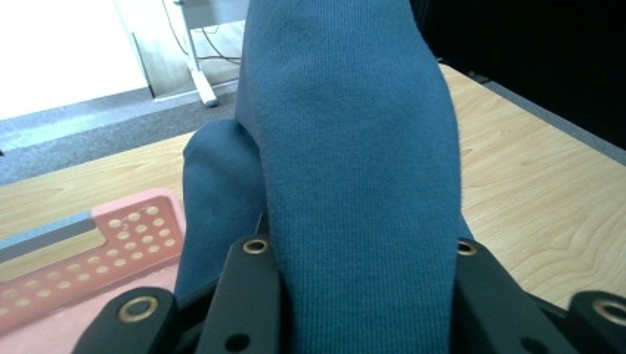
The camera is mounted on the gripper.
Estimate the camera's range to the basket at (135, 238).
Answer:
286 millimeters.
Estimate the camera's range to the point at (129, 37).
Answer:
1527 millimeters.
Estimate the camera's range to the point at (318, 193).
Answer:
68 millimeters.
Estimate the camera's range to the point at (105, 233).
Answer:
269 millimeters.
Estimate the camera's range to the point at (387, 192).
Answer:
67 millimeters.
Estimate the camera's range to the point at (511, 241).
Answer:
336 millimeters.
